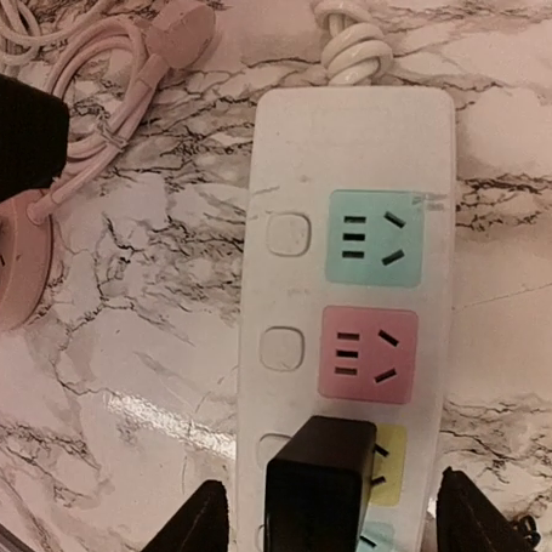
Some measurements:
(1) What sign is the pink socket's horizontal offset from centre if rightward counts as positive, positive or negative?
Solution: positive
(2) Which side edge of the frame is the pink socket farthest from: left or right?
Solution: left
